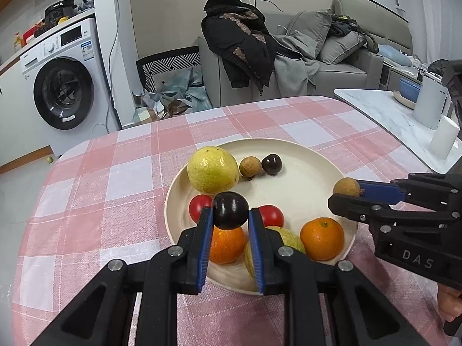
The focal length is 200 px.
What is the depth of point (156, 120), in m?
1.083
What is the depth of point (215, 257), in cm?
14.6
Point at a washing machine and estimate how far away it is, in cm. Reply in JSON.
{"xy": [86, 108], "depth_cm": 93.4}
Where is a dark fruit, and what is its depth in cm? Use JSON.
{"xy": [229, 206], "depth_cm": 11.7}
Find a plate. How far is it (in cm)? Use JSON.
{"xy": [301, 190], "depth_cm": 22.2}
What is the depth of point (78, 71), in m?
0.801
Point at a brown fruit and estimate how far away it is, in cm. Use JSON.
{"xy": [251, 165], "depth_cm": 23.0}
